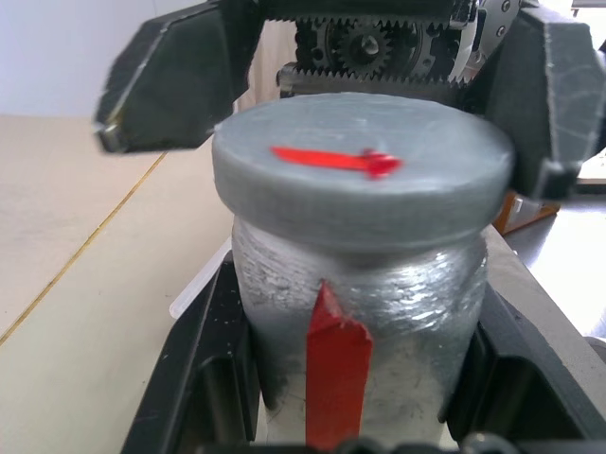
1. Checking: how far is the point at (191, 308) from my camera right now?
It's roughly 2.6 in from the lens.
2. Please compare the point at (462, 379) and the point at (532, 298) and say which is nearer to the camera.
The nearer one is the point at (462, 379).
3. Estimate depth: the point at (36, 406).
About 7.9 in.
